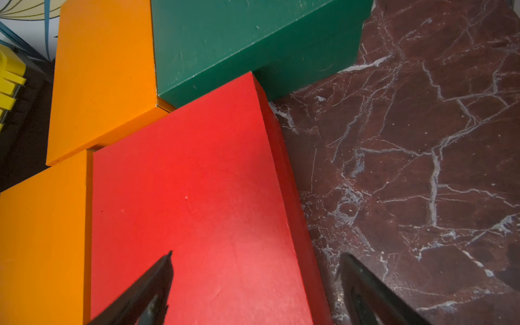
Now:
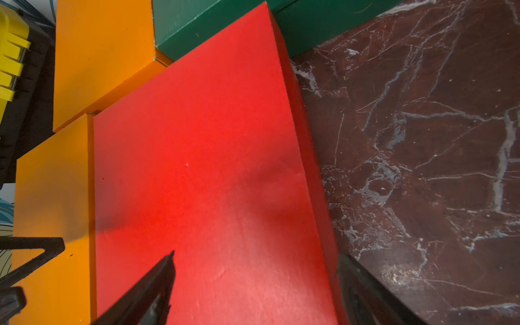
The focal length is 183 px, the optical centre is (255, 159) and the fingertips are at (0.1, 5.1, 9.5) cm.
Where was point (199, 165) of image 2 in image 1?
[197, 198]
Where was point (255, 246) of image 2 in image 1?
[247, 266]
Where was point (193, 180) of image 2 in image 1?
[192, 211]
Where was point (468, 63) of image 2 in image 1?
[404, 112]
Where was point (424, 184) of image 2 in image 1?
[381, 206]
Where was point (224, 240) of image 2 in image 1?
[220, 263]
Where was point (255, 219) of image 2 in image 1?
[246, 243]
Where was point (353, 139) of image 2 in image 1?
[325, 169]
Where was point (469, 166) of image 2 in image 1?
[412, 190]
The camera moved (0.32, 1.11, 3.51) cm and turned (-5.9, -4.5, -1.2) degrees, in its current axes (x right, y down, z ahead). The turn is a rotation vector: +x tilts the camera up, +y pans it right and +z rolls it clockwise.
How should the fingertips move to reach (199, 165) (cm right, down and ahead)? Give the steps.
In image 1: (197, 198)
Lens distortion: small
Corrected for the turn = (197, 198) rotated by (5.9, 4.5, 1.2) degrees = (213, 177)
Parallax in x = 213 - 199 = 14 px
Pixels from centre = 213 - 255 = -42 px
Depth = (focal length * move right - pixels from centre * move ahead) / parallax = (183 * 0.32 - (-42) * 3.51) / 14 = (58.56 - (-147.42)) / 14 = 205.98 / 14 = 14.7 cm
Right of the camera = (x - centre x) * depth / focal length = (199 - 255) * 14.7 / 183 = -4.5 cm
Down from the camera = (y - centre y) * depth / focal length = (165 - 159) * 14.7 / 183 = 0.5 cm
From the fingertips = (right, down, depth) - fingertips = (-4.5, 0.5, 14.7) - (0.1, 5.1, 9.5) = (-4.6, -4.6, 5.2) cm
Between the fingers? no
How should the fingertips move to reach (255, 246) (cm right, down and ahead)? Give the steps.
In image 1: (247, 266)
Lens distortion: small
Corrected for the turn = (247, 266) rotated by (5.9, 4.5, 1.2) degrees = (260, 242)
Parallax in x = 260 - 255 = 5 px, too small to triangulate
Estimated depth: about 12.7 cm
Right of the camera: about 0.0 cm
Down from the camera: about 5.6 cm
From the fingertips = (right, down, depth) - fingertips = (0.0, 5.6, 12.7) - (0.1, 5.1, 9.5) = (-0.1, 0.5, 3.2) cm
Between the fingers? no
